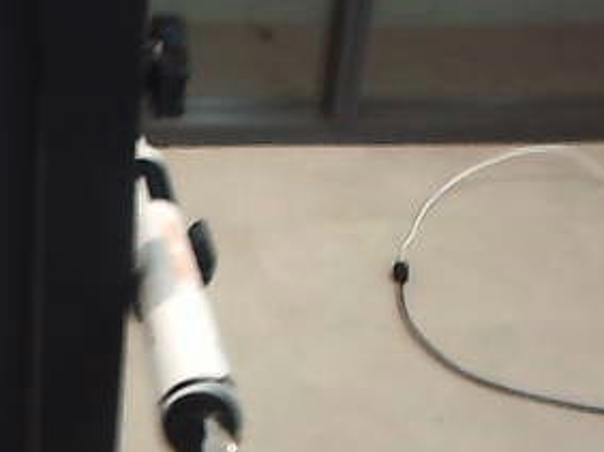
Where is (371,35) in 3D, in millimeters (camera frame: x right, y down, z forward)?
(145, -391, 2011)

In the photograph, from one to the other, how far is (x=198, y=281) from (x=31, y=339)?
0.040 metres

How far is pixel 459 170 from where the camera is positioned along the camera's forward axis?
2.114m

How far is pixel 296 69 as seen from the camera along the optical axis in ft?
6.620

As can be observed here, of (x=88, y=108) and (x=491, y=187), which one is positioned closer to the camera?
(x=88, y=108)

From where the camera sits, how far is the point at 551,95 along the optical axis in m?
2.221

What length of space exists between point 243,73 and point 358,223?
395mm

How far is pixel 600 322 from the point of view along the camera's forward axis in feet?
5.649

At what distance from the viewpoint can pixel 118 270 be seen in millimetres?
213

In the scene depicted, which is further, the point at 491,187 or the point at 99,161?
the point at 491,187

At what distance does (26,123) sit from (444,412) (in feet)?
4.360

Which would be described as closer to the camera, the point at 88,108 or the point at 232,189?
the point at 88,108

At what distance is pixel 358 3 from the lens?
1940 mm

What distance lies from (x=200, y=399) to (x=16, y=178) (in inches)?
2.38

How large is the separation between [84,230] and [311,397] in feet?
4.158

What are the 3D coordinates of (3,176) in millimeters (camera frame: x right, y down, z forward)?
(-63, -10, 201)

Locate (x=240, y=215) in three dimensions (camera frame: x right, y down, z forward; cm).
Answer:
(-11.3, -1.9, 183.5)

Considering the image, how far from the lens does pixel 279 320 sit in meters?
1.588

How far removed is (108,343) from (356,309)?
1428 millimetres

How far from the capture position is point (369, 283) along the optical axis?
1.714 metres

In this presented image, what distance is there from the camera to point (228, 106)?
6.623ft
